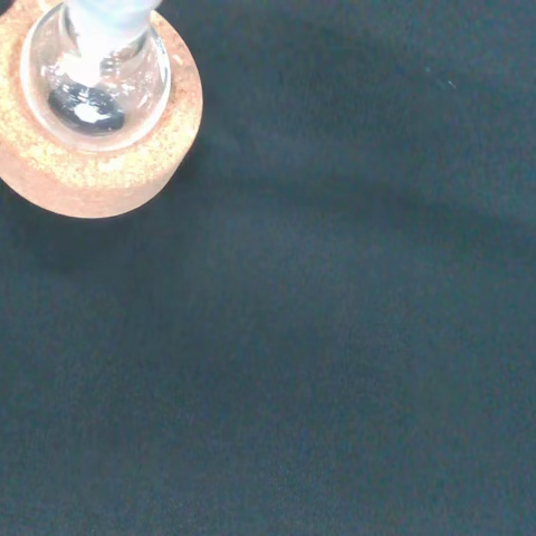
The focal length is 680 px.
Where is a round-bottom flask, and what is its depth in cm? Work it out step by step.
Pixel: (94, 58)
Endpoints: (20, 75), (170, 75)
Apparent size = 170 - 20 = 150 px
Real size ~ 5.0 cm
Distance = focal length * real size / apparent size = 680 * 5.0 / 150 = 22.7 cm
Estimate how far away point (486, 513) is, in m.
0.269
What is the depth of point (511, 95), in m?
0.331
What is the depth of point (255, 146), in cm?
28.1
